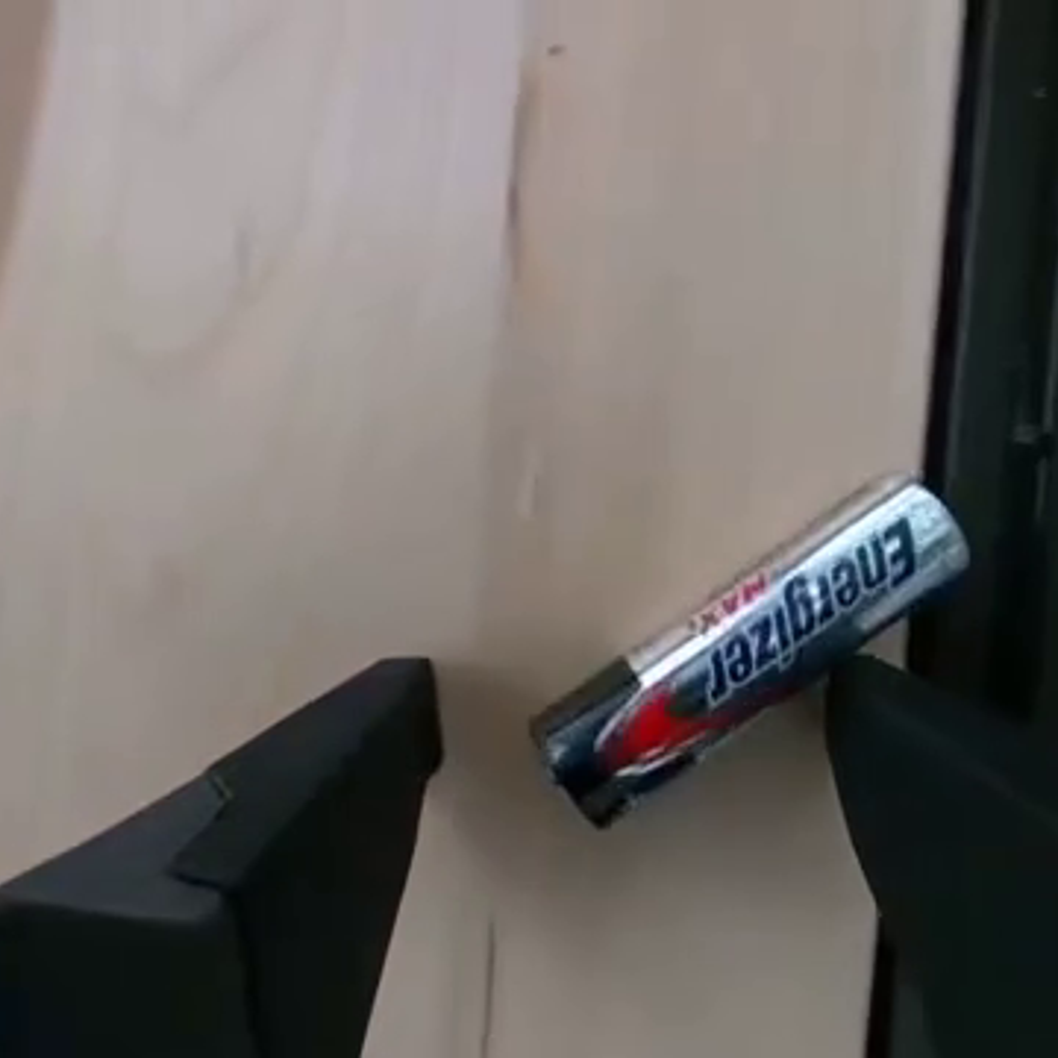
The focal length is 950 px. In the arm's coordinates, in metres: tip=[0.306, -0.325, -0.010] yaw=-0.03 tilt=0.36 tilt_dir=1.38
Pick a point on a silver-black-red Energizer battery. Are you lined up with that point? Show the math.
Silver-black-red Energizer battery: at (750, 648)
Spot straight below the gripper: (640, 702)
Error right in the picture ≈ 0.010 m
Error up in the picture ≈ 0.007 m
Picture right, in the arm's axes = (cos(yaw), sin(yaw)) = (cos(-0.03), sin(-0.03)) = (1.000, -0.030)
Picture up, in the arm's axes = (-sin(yaw), cos(yaw)) = (0.030, 1.000)
Move = error right * picture right + error up * picture up = 0.010 * (1.000, -0.030) + 0.007 * (0.030, 1.000) = (0.010, 0.007) m
Target = tip + move = (0.306, -0.325) + (0.010, 0.007) = (0.316, -0.318) m
Length of the move = sqrt(0.010^2 + 0.007^2) = 0.012 m
Lined up (within 0.02 m)? 0.012 < 0.02, so yes
